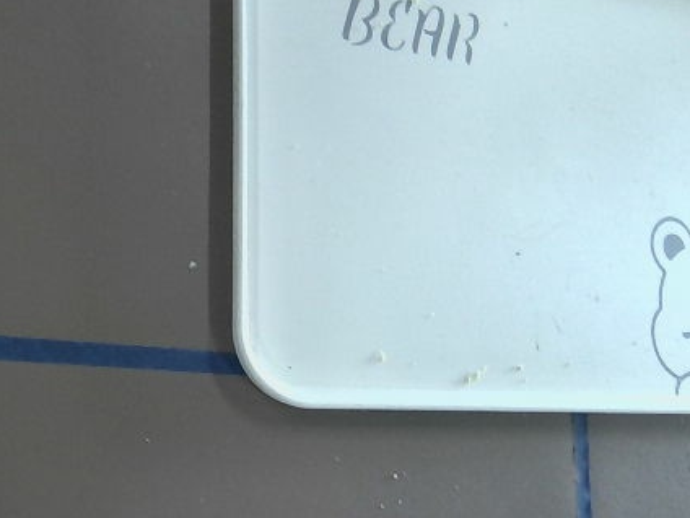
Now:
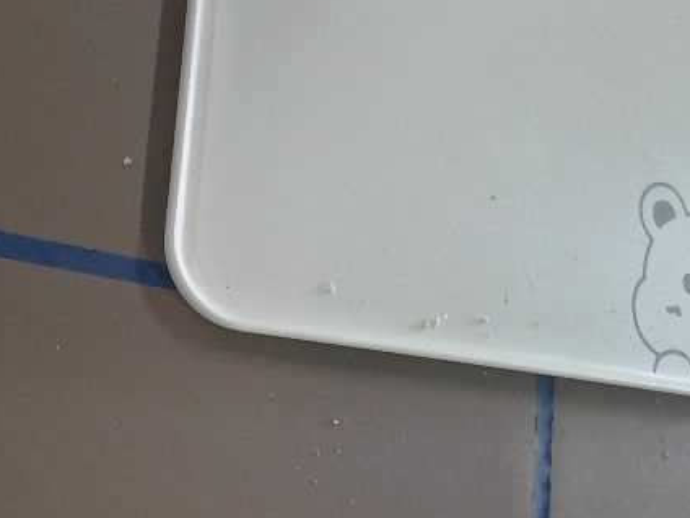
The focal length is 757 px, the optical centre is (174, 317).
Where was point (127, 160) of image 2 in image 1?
[192, 264]
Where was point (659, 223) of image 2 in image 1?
[670, 256]
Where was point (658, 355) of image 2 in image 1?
[679, 379]
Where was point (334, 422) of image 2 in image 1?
[394, 477]
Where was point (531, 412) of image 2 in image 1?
[568, 446]
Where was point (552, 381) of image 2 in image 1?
[585, 417]
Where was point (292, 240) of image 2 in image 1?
[341, 317]
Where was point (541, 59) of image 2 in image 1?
[549, 117]
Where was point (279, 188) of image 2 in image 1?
[326, 271]
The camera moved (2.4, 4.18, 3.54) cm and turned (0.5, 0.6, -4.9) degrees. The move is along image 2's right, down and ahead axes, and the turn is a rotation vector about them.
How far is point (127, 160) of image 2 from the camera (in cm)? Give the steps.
In image 1: (192, 264)
Lens distortion: small
With the camera's turn undone = (192, 264) rotated by (-0.5, -0.6, 4.9) degrees = (188, 272)
Shift in y = 272 − 160 = 112 px
Pixels from centre = 272 − 317 = -45 px
Depth = (focal length × move down − pixels from centre × move ahead) ÷ shift = (757 × 4.18 − (-45) × 3.54) ÷ 112 = (3164.26 − (-159.3)) ÷ 112 = 3323.56 ÷ 112 = 29.7 cm
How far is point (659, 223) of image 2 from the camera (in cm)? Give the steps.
In image 1: (670, 256)
Lens distortion: small
With the camera's turn undone = (670, 256) rotated by (-0.5, -0.6, 4.9) degrees = (662, 305)
Shift in y = 305 − 223 = 82 px
Pixels from centre = 305 − 317 = -12 px
Depth = (focal length × move down − pixels from centre × move ahead) ÷ shift = (757 × 4.18 − (-12) × 3.54) ÷ 82 = (3164.26 − (-42.48)) ÷ 82 = 3206.74 ÷ 82 = 39.1 cm
